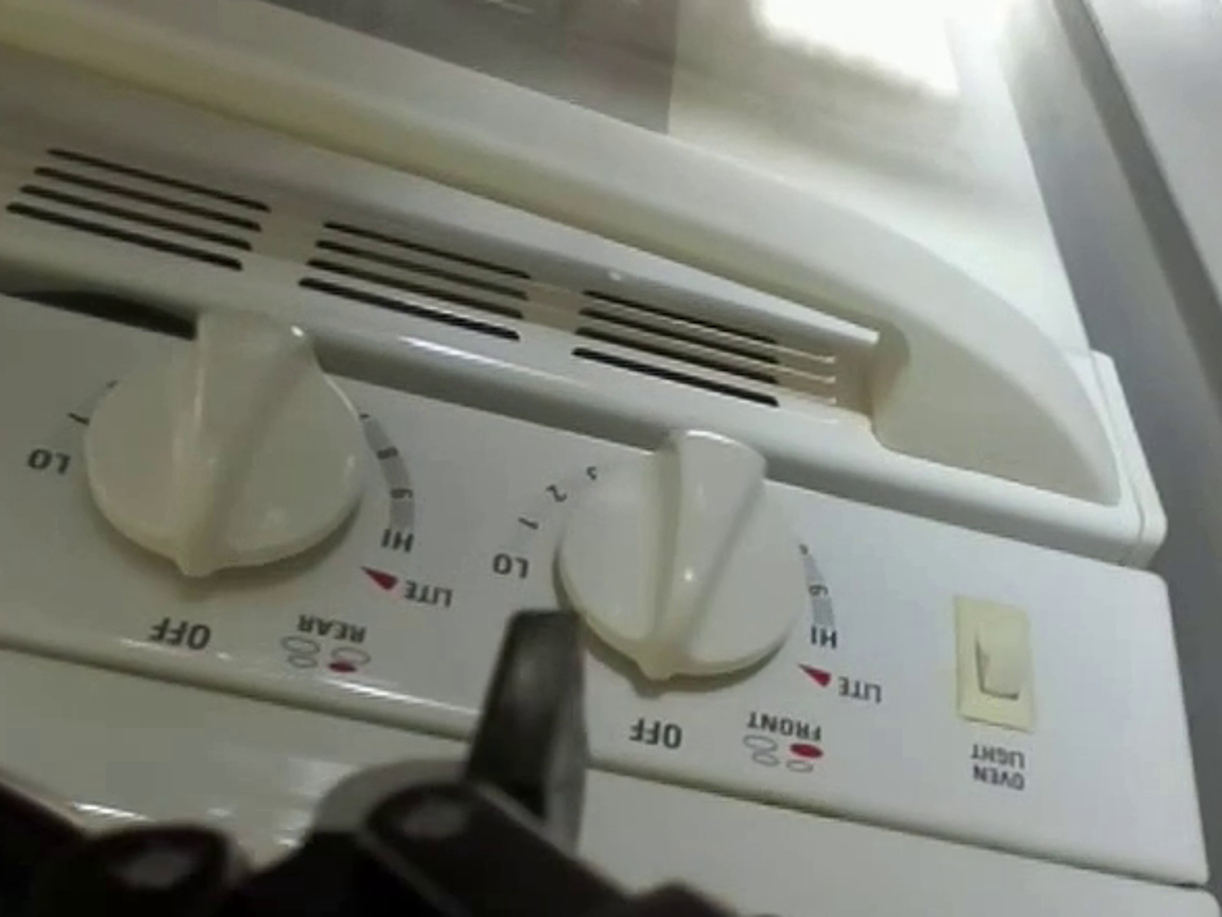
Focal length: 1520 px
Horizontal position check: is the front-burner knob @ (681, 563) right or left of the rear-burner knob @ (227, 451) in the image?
right
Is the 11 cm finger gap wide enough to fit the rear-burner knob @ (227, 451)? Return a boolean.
True
